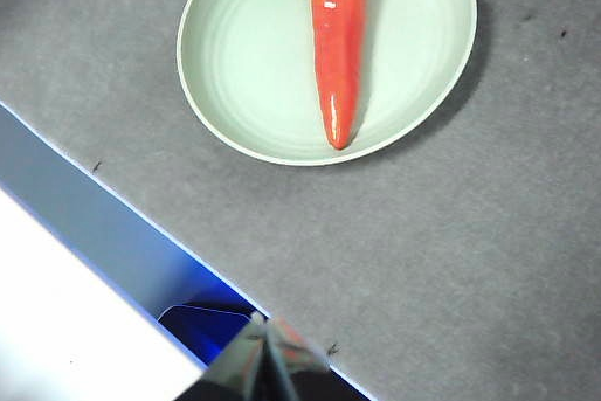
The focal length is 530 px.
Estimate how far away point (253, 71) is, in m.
0.382
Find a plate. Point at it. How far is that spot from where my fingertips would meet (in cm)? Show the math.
Where the fingertips would meet: at (266, 331), depth: about 13.4 cm
Plate: at (246, 47), depth: about 38.9 cm
Forward = object depth - fingertip depth = 38.9 - 13.4 = 25.5 cm
Right of the fingertips: about -1.5 cm
Down from the fingertips: about -16.1 cm
Straight-line distance = sqrt(forward^2 + right^2 + down^2) = sqrt(25.5^2 + (-1.5)^2 + (-16.1)^2) = 30.2 cm
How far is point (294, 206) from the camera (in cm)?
35.1
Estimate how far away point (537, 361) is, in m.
0.291
